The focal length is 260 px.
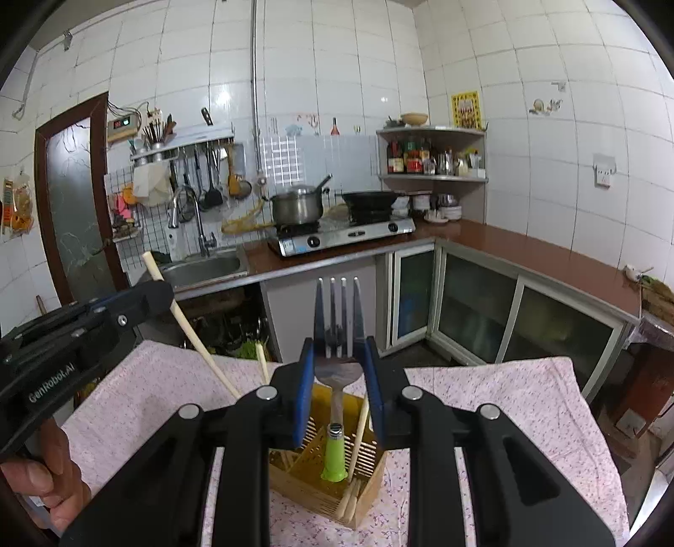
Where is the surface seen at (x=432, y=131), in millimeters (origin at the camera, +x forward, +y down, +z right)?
(1463, -977, 637)

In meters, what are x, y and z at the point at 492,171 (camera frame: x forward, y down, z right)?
(1.400, -0.699, 1.032)

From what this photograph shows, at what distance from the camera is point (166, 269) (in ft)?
3.63

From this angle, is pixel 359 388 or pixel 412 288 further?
pixel 412 288

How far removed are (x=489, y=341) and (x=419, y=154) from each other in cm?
123.6

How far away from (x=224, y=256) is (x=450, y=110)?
185.4 centimetres

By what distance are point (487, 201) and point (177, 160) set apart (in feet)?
6.39

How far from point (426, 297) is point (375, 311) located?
0.32 m

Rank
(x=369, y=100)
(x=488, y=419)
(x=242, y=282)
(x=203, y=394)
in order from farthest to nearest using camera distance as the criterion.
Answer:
(x=369, y=100), (x=242, y=282), (x=203, y=394), (x=488, y=419)

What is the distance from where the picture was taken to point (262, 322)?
4.526 feet

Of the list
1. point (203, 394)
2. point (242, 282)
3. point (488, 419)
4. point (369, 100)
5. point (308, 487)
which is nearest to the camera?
point (488, 419)

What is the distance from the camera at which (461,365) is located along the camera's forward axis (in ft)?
4.36

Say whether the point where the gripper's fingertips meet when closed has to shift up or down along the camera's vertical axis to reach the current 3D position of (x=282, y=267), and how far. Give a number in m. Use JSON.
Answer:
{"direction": "up", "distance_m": 0.070}

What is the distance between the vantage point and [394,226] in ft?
4.19

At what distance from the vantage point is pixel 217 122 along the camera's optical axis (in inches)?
46.02

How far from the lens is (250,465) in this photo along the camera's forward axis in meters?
0.05

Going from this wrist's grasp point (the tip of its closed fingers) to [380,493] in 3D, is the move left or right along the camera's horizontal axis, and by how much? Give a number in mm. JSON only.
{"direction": "right", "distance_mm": 55}

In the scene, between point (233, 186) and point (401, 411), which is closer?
point (401, 411)

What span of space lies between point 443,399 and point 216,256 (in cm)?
121.6

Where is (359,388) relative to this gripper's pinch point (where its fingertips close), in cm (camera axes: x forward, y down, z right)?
(31.0, 16.6, 3.9)

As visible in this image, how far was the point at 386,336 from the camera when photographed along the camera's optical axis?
1.41 metres

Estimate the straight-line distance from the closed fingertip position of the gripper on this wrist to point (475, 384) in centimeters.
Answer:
40.5

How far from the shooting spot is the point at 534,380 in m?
0.37

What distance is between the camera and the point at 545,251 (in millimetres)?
1016

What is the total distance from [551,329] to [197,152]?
1893 mm

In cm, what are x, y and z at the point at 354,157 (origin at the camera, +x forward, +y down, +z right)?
(160.5, -79.7, 11.3)

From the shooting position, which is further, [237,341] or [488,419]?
[237,341]
